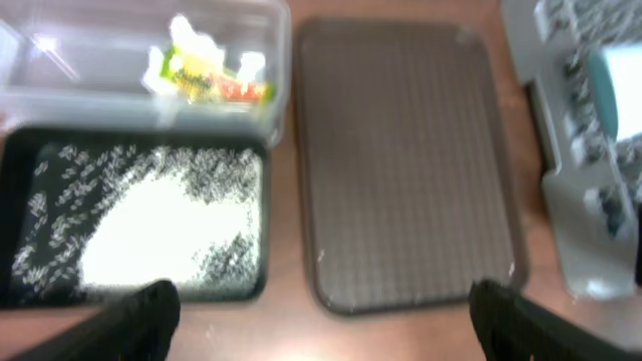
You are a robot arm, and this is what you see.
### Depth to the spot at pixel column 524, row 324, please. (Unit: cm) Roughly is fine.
7 cm

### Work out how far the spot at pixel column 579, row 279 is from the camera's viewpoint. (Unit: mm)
430 mm

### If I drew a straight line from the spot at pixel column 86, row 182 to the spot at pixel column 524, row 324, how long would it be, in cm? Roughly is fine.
44 cm

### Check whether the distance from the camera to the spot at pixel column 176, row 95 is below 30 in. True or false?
true

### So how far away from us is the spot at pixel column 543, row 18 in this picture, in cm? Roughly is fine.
47 cm

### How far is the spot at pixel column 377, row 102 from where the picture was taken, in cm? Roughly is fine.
46 cm

